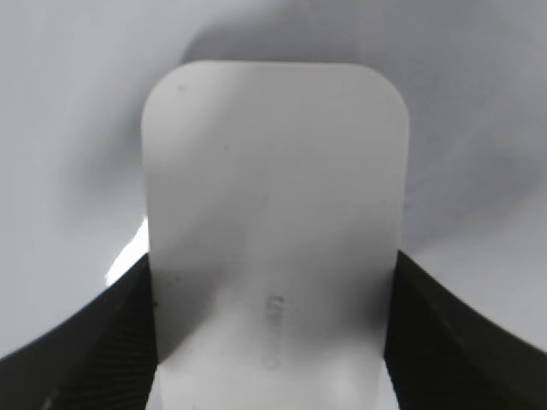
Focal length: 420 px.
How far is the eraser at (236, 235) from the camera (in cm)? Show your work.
True span ≈ 6.2 cm
Opposite edges: (149, 235), (399, 235)
Span in the image = 399 - 149 = 250 px
Depth = focal length * true span / span in the image = 420 * 6.2 / 250 = 10.4 cm
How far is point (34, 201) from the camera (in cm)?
14.5
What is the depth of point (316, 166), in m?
0.100
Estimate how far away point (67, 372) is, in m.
0.066
